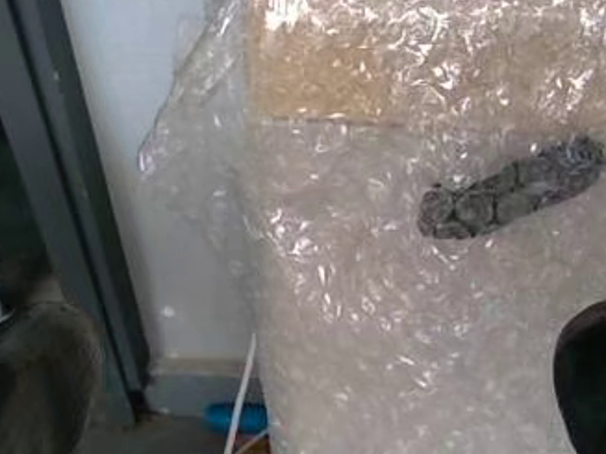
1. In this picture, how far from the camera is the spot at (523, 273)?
roughly 0.222m
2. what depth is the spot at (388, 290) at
roughly 0.239m
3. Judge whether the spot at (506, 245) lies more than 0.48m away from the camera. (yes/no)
no
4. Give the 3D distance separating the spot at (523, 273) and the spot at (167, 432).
roughly 0.907m
